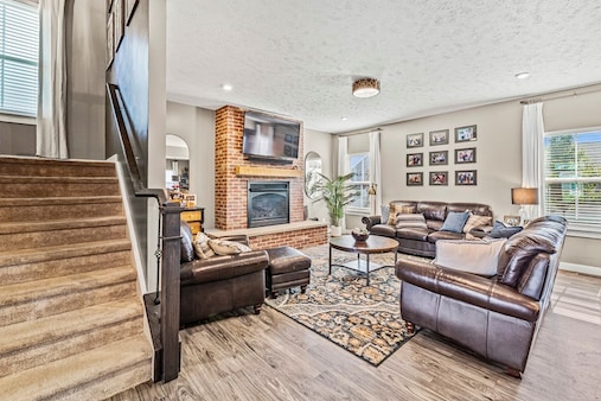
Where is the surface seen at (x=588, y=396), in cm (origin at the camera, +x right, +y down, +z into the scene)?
(173, 118, 178)

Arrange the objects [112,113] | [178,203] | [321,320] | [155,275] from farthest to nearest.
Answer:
[112,113], [321,320], [155,275], [178,203]

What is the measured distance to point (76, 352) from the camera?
1844mm

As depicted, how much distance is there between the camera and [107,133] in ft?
12.7

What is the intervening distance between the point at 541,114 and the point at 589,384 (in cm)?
404

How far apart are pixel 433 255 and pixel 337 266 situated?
6.04 feet

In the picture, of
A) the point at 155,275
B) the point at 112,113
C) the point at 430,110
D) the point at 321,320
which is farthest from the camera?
the point at 430,110

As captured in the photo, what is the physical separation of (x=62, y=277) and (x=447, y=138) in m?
6.03

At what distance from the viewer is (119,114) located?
9.41 ft

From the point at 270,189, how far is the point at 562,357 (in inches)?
188

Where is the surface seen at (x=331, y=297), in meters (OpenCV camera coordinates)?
(0.35, 1.07, 3.25)

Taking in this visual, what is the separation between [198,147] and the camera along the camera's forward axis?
17.4 feet

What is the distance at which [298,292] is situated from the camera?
3.39 m

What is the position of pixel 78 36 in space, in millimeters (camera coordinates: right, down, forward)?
(-3047, -2265, 3848)

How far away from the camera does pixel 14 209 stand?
7.87 feet

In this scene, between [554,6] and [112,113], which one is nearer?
[554,6]

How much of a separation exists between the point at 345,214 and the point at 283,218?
2.08 meters

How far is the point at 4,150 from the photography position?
3.50 m

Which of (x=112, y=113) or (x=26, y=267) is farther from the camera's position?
(x=112, y=113)

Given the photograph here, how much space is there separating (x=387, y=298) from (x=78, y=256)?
114 inches

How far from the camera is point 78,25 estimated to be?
3.84m

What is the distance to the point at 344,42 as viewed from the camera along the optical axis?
282 cm

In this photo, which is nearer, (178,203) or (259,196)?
(178,203)
